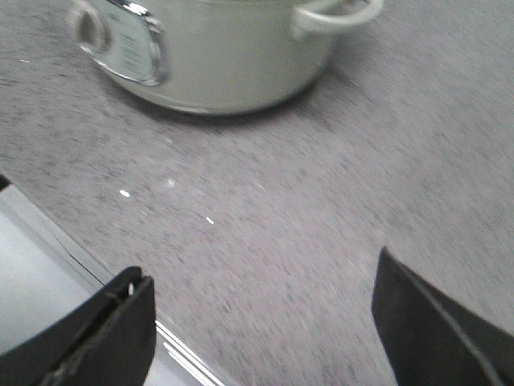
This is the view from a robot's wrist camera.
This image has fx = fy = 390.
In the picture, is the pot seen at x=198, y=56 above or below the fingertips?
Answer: Above.
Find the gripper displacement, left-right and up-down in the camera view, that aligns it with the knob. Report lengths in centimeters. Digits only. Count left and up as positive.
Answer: 12.5, 7.2
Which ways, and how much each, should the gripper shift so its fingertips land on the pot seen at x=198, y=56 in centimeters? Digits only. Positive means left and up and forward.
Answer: 4.5, 5.6, 20.7
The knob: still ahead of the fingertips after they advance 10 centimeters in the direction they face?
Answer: Yep.
